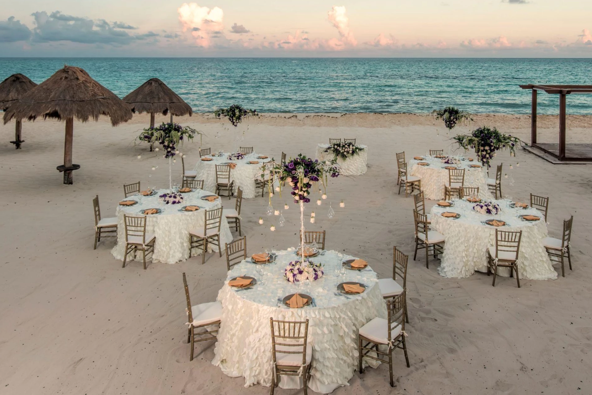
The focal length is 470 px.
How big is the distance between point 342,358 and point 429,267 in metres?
4.35

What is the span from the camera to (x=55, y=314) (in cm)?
775

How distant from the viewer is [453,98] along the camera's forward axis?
172ft

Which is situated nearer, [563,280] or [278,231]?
[563,280]

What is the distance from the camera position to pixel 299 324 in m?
5.76

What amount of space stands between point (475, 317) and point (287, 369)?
12.0 feet

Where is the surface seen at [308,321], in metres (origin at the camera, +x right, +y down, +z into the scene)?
(0.14, 1.47, 5.52)

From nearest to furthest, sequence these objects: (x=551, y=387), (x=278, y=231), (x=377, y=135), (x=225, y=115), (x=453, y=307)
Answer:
1. (x=551, y=387)
2. (x=453, y=307)
3. (x=278, y=231)
4. (x=225, y=115)
5. (x=377, y=135)

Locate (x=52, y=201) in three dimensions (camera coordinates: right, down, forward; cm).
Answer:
(-724, 12, 1379)

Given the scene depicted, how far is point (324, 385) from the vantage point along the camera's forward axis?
5886 millimetres

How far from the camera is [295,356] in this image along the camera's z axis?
5.71 m

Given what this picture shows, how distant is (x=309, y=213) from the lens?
43.8 feet

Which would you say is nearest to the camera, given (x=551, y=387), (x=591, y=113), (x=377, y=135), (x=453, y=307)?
(x=551, y=387)

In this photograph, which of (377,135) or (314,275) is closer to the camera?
(314,275)

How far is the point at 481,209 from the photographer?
998cm

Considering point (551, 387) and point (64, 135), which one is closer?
point (551, 387)

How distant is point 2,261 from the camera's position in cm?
973

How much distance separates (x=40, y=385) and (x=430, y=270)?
715cm

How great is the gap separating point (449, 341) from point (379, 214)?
6.23 m

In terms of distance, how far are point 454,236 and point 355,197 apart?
537 centimetres

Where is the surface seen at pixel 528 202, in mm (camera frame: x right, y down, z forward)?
(6785, 150, 13618)

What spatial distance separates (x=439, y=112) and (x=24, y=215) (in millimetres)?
13128

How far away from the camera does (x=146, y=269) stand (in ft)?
31.2
